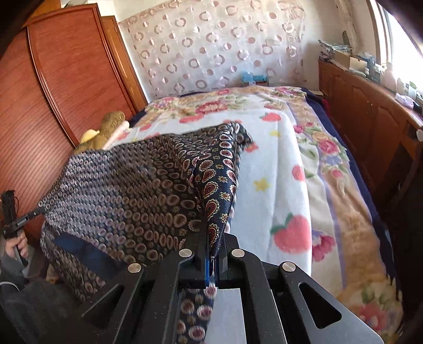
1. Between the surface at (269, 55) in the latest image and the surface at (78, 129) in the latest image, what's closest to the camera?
The surface at (78, 129) in the latest image.
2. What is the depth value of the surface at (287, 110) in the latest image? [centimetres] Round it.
Approximately 92 centimetres.
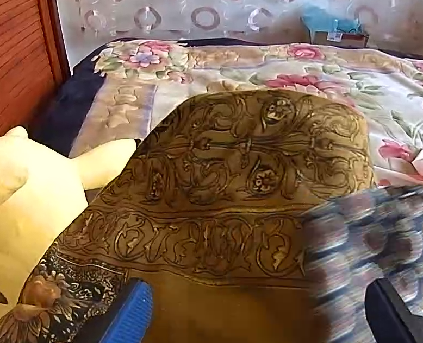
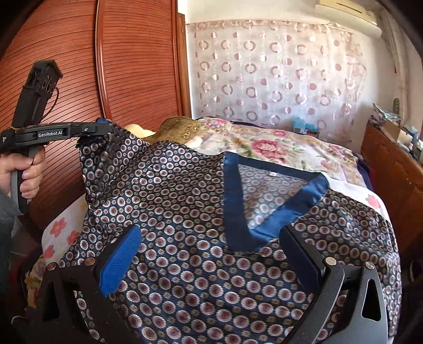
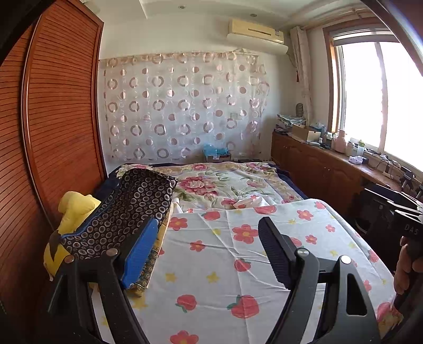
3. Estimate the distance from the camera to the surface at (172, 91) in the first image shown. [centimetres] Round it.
Approximately 205 centimetres.
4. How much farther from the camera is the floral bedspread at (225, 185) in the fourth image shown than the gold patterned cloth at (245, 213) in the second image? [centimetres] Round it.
99 centimetres.
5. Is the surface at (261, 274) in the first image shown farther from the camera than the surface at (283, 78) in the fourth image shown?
Nope.
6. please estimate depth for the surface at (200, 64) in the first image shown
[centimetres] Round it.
Approximately 169 centimetres.
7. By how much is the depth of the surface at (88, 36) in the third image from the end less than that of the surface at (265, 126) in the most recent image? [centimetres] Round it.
33 centimetres.
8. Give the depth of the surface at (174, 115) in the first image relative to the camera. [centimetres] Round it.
Approximately 119 centimetres.
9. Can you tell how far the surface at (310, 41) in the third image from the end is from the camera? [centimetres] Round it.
Approximately 158 centimetres.
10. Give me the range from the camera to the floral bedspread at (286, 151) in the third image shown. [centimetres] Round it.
Approximately 95 centimetres.
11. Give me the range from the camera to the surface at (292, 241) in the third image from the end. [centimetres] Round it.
Approximately 14 centimetres.
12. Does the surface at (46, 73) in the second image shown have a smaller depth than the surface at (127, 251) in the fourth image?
Nope.
